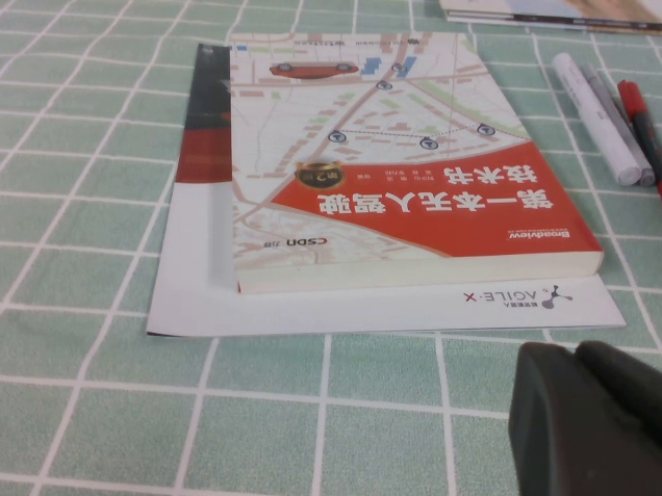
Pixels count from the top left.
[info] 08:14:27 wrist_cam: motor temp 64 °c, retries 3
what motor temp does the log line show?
the log line shows a motor temp of 64 °c.

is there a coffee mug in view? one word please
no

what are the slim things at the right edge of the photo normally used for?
they're pens or markers, normally used for writing or drawing.

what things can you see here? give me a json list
["red and white book", "brochure under the book", "pens or markers", "printed item at the top edge", "surface with a grid of pale lines", "dark gripper part"]

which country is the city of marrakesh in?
marrakesh is in morocco.

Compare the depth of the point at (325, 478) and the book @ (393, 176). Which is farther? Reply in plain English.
The book @ (393, 176) is further away.

